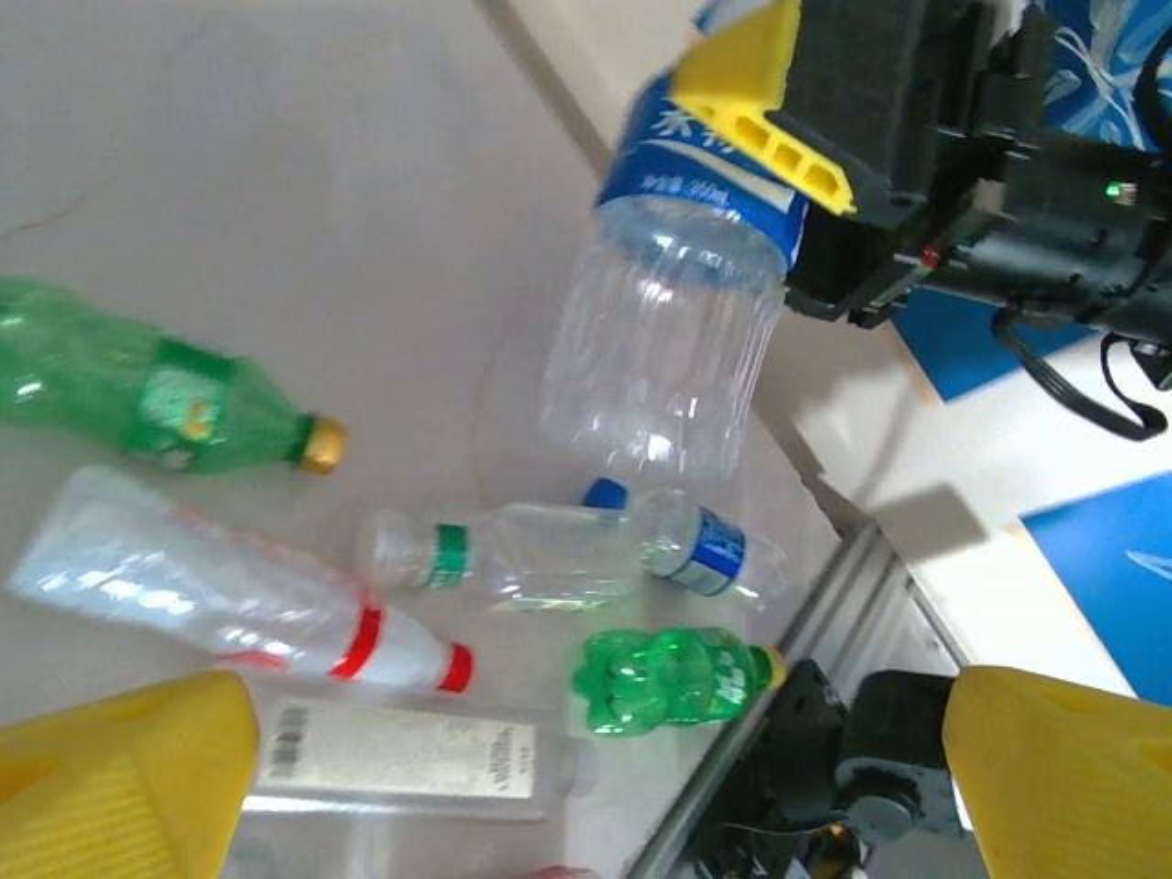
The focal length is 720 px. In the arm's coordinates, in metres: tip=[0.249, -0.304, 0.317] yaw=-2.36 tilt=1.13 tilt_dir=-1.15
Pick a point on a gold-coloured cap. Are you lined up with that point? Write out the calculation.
Gold-coloured cap: at (323, 453)
Where the gripper would land if lowered straight down: (168, 828)
Offset right in the picture ≈ 0.018 m
Offset up in the picture ≈ 0.167 m
Picture right, in the arm's axes = (cos(yaw), sin(yaw)) = (cos(-2.36), sin(-2.36)) = (-0.710, -0.704)
Picture up, in the arm's axes = (-sin(yaw), cos(yaw)) = (0.704, -0.710)
Move = offset right × picture right + offset up × picture up = 0.018 × (-0.710, -0.704) + 0.167 × (0.704, -0.710) = (0.105, -0.131) m
Target = tip + move = (0.249, -0.304) + (0.105, -0.131) = (0.354, -0.435) m
Length of the move = √(0.105² + (-0.131)²) = 0.168 m
Lined up (within 0.02 m)? 0.168 ≥ 0.02, so no
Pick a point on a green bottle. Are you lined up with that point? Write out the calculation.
Green bottle: at (96, 374)
Where the gripper would land if lowered straight down: (168, 828)
Offset right in the picture ≈ -0.084 m
Offset up in the picture ≈ 0.164 m
Picture right, in the arm's axes = (cos(yaw), sin(yaw)) = (cos(-2.36), sin(-2.36)) = (-0.710, -0.704)
Picture up, in the arm's axes = (-sin(yaw), cos(yaw)) = (0.704, -0.710)
Move = offset right × picture right + offset up × picture up = -0.084 × (-0.710, -0.704) + 0.164 × (0.704, -0.710) = (0.175, -0.057) m
Target = tip + move = (0.249, -0.304) + (0.175, -0.057) = (0.424, -0.361) m
Length of the move = √(0.175² + (-0.057)²) = 0.184 m
Lined up (within 0.02 m)? 0.184 ≥ 0.02, so no
